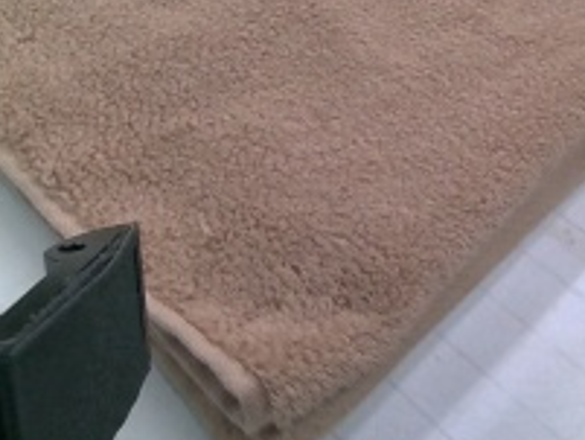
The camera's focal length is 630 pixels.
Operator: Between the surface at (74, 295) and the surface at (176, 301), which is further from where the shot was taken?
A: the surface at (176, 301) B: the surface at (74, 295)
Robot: A
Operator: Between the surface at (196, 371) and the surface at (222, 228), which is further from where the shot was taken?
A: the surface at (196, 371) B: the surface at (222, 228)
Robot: B
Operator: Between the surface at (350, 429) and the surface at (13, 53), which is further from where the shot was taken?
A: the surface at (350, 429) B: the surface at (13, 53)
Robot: B
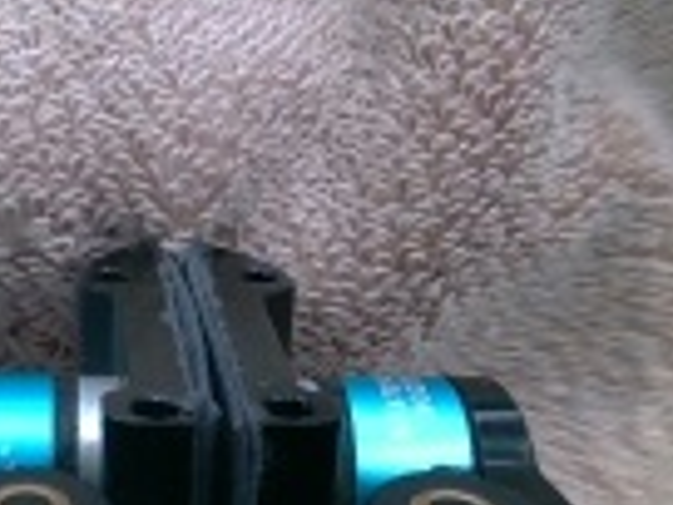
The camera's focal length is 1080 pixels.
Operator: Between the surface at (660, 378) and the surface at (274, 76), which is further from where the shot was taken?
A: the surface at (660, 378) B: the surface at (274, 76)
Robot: A
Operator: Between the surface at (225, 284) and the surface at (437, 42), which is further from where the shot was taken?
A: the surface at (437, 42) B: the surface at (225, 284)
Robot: A
